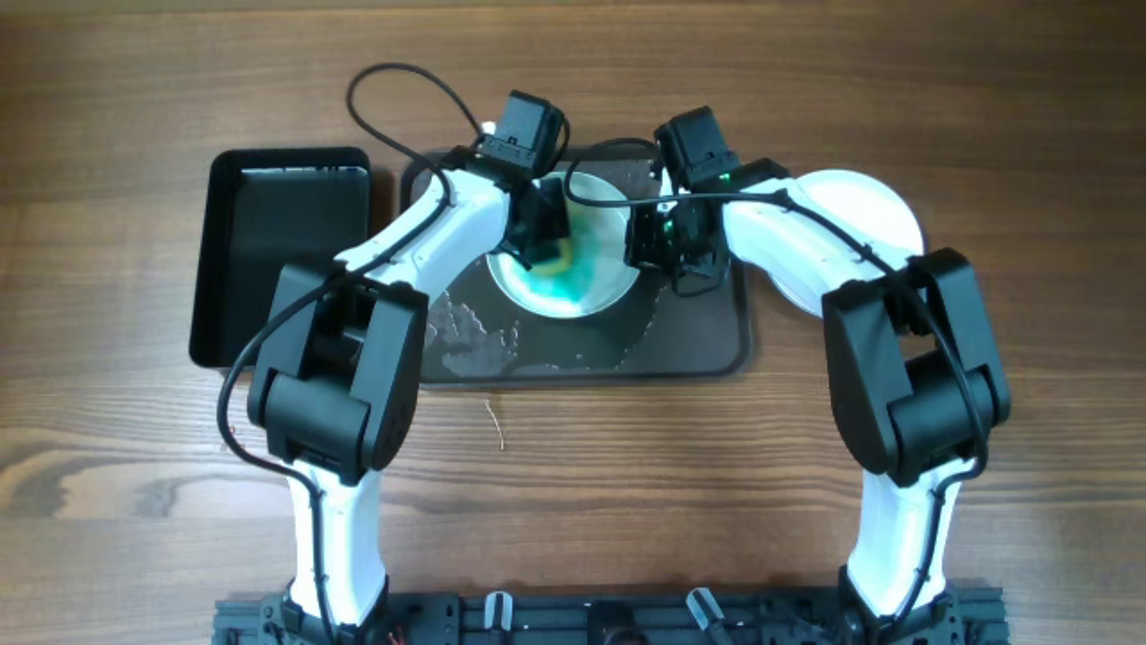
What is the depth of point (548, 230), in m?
0.86
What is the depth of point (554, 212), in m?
0.86
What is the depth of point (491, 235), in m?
0.67
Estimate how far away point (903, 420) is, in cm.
50.8
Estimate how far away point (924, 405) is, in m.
0.51
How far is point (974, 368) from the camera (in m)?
0.51
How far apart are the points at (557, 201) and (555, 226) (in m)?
0.03
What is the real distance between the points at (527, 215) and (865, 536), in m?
0.39
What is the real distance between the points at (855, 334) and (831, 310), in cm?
2.0
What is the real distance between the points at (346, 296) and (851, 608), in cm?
49.8
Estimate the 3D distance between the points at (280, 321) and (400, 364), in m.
0.08
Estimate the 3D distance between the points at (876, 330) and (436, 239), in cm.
29.9
